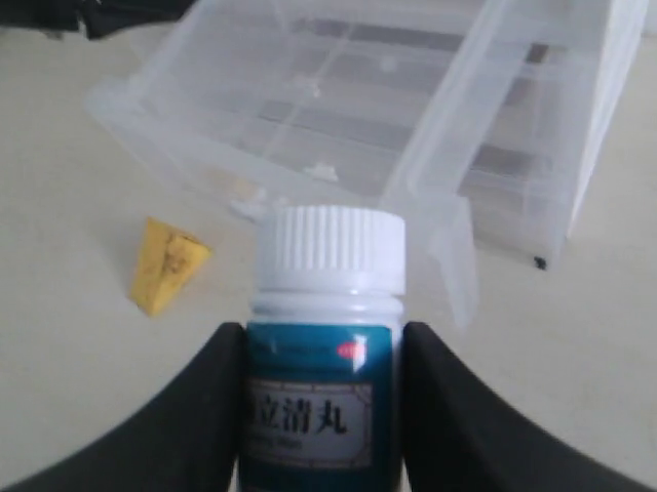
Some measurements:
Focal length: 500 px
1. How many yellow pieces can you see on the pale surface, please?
There is one yellow piece on the pale surface.
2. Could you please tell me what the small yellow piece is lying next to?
The small yellow piece is lying next to a translucent plastic container.
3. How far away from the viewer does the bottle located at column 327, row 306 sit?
9.9 centimetres or so.
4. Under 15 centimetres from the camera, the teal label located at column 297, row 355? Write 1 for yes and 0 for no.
1
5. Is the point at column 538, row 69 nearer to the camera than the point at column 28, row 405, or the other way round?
The point at column 538, row 69 is in front.
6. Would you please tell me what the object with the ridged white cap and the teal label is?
It is a bottle with Chinese characters on its label.
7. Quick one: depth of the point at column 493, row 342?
33.4 centimetres from the camera.
